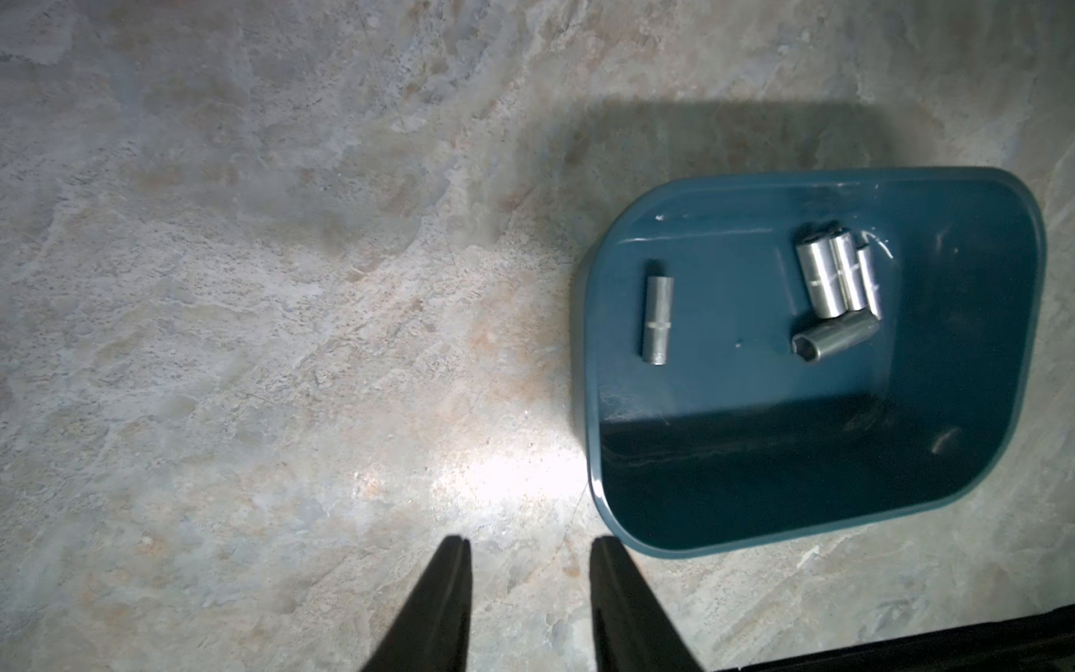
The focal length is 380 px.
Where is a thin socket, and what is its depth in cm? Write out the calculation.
Location: (658, 285)
Endpoints: (654, 364), (661, 276)
Span in the image = √((661 − 654)² + (364 − 276)²) = 88 px
Real span ≈ 4.8 cm
Depth = focal length × real span ÷ span in the image = 380 × 4.8 ÷ 88 = 20.7 cm
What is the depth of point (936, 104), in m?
0.24
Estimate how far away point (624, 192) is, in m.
0.21
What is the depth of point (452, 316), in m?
0.21
